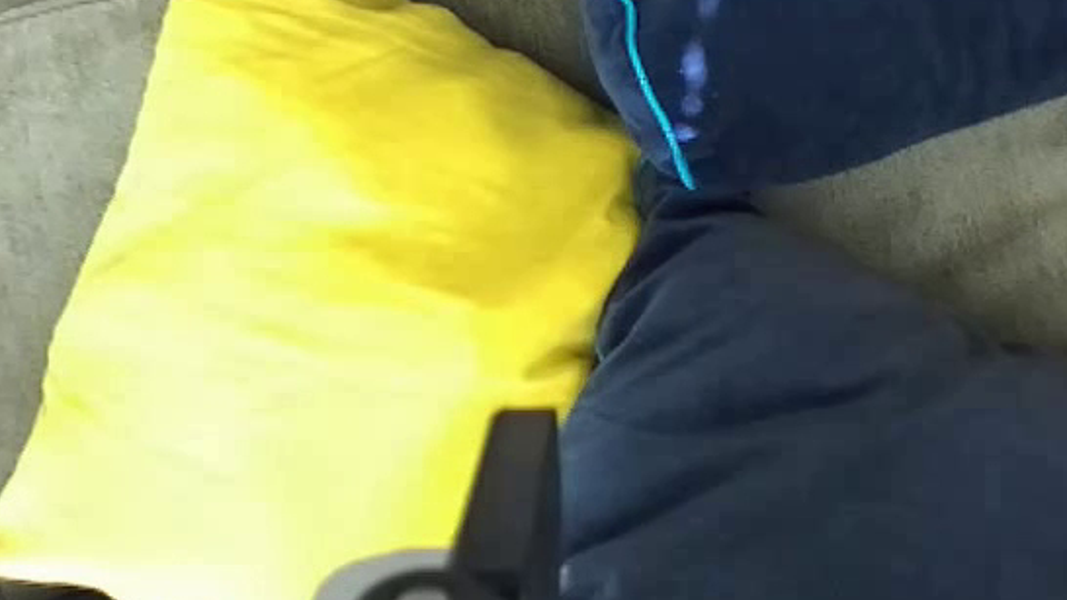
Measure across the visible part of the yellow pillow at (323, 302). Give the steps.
True size ≈ 28.5 cm
Endpoints: (102, 221), (571, 394)
Apparent size = √((571 - 102)² + (394 - 221)²) = 500 px
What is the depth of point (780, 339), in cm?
71.7
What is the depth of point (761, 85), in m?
0.703
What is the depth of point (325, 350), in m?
0.737
